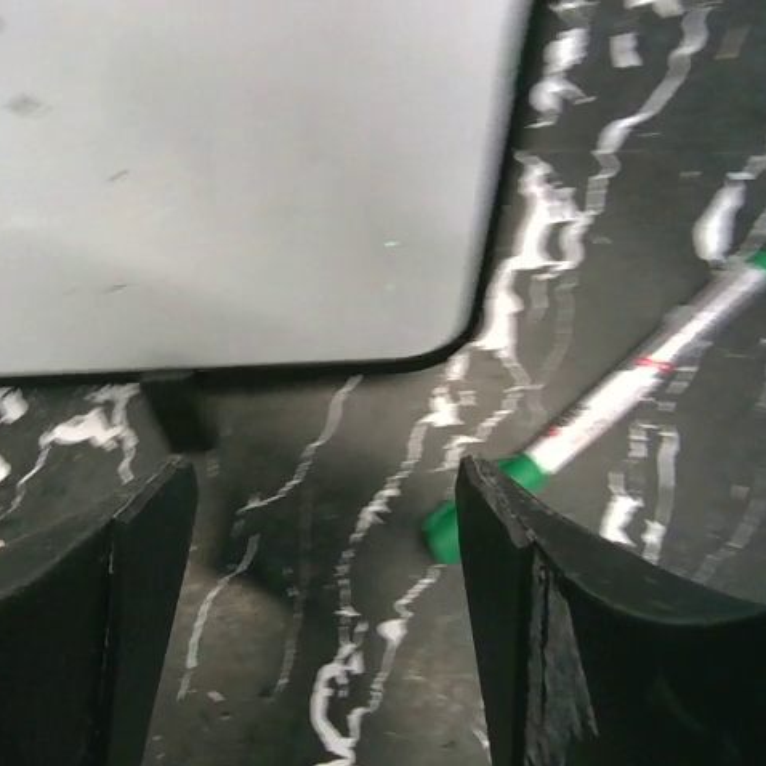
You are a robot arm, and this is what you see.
### Left or right: which way does the marker at (718, 303) travel to reach the whiteboard at (10, 185) in this shot?
Left

### Does moving the marker at (718, 303) to where the whiteboard at (10, 185) is mean moving it farther from the camera or closer to the camera?
Closer

### is the whiteboard at (10, 185) down or up from the marker at (718, 303) in the frame
Up

